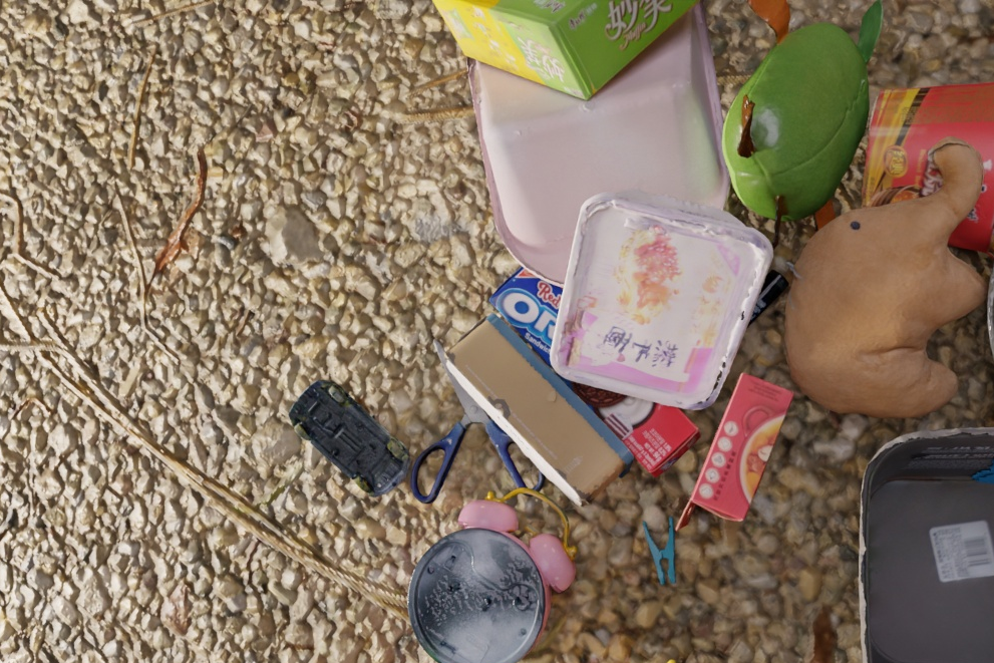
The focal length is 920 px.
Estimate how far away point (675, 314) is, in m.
0.661
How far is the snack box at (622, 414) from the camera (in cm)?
78.0
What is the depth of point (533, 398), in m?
0.729
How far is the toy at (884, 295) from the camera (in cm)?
68.7
